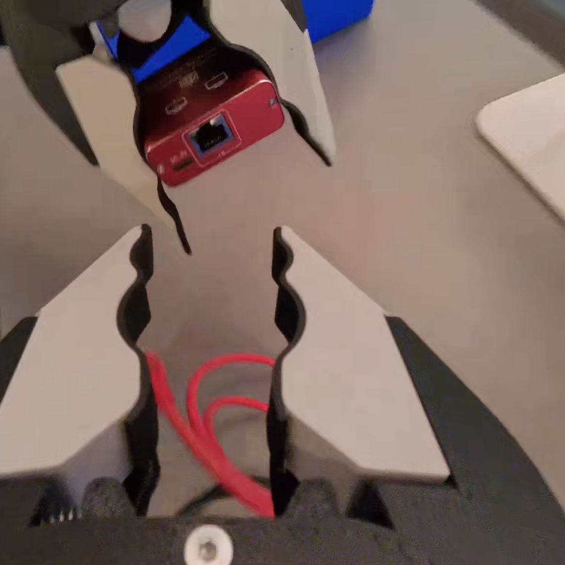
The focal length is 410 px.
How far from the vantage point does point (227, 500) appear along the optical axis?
0.278 meters

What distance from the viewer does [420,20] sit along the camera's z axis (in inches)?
18.41

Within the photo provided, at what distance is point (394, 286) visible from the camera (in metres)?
0.338

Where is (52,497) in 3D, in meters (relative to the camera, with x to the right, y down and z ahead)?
(-0.035, 0.032, 0.057)

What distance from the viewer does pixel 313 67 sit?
173mm

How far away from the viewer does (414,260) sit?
0.347 metres

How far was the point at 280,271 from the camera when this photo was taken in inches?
5.05

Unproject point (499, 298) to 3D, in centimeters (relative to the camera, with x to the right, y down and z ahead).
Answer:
(15.3, 1.0, 33.1)

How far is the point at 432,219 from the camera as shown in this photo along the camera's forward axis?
362mm

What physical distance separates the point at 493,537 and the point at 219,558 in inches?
1.45

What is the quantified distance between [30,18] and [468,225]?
331 millimetres

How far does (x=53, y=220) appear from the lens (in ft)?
1.252

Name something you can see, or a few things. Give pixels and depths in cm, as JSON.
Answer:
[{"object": "grey table", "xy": [412, 257], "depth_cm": 34.8}]
